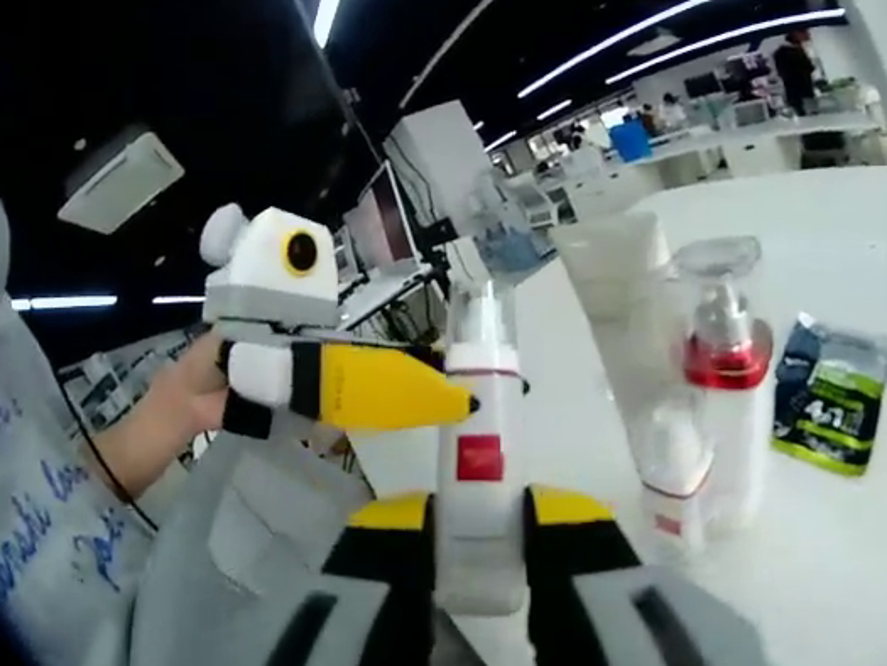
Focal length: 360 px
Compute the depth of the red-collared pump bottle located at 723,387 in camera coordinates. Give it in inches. Close to 4.4 inches.
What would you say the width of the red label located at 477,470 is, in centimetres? I'd say 1.5 centimetres.
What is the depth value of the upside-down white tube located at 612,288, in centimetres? About 14.5 centimetres from the camera.
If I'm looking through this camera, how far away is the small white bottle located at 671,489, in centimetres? 12.1 centimetres from the camera.
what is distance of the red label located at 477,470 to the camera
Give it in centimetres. That's 10.5 centimetres.
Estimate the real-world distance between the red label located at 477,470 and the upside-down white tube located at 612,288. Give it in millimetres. Roughly 93 millimetres in a straight line.
